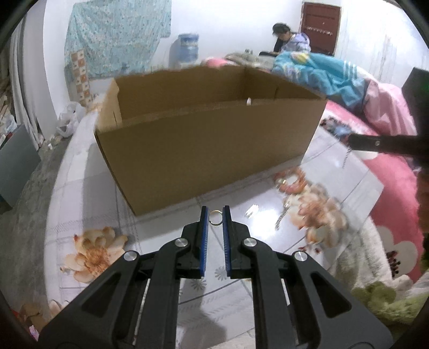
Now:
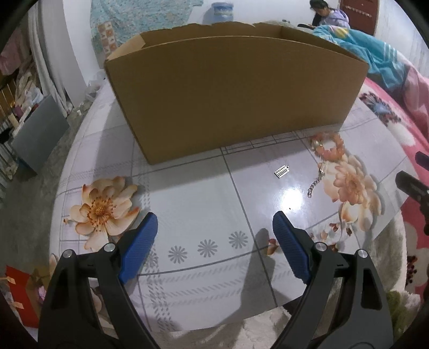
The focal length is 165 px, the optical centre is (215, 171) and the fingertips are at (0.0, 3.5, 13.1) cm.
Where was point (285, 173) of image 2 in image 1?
[254, 213]
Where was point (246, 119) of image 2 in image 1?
[217, 171]
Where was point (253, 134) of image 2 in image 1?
[223, 180]
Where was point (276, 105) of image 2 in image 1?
[243, 156]
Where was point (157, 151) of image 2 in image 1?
[142, 205]
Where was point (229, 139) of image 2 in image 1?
[203, 189]
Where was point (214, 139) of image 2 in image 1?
[190, 190]
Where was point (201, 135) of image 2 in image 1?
[180, 189]
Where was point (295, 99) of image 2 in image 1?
[259, 148]
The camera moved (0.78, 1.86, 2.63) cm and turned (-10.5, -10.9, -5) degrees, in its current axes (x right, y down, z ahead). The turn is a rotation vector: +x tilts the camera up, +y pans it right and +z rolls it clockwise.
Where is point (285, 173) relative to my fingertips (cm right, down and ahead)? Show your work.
Match in image 1: (254, 213)
Lens distortion: too large to triangulate
Depth ≈ 15.3 cm
Right of the camera ≈ 6.9 cm
Down from the camera ≈ 0.3 cm
From the fingertips = (right, down, depth) - fingertips = (6.9, 0.3, 15.3) - (0.0, 3.5, 13.1) = (6.9, -3.2, 2.2) cm
Is that point where the fingertips would close? no
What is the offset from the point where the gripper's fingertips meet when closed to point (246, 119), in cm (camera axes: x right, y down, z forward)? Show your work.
Match in image 1: (217, 171)
Lens distortion: too large to triangulate
Depth ≈ 14.8 cm
Right of the camera ≈ 2.8 cm
Down from the camera ≈ -4.9 cm
From the fingertips = (right, down, depth) - fingertips = (2.8, -4.9, 14.8) - (0.0, 3.5, 13.1) = (2.8, -8.4, 1.7) cm
Is that point where the fingertips would close? no
